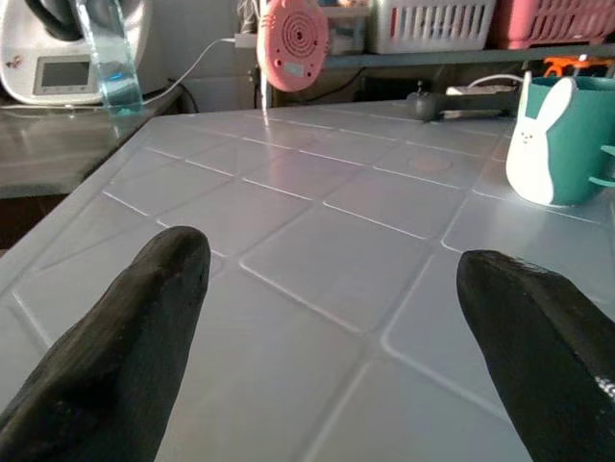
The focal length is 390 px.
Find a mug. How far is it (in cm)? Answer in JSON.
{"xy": [560, 164], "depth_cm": 29.1}
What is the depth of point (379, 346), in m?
0.187
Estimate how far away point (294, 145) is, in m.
0.502
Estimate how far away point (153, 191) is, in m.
0.380
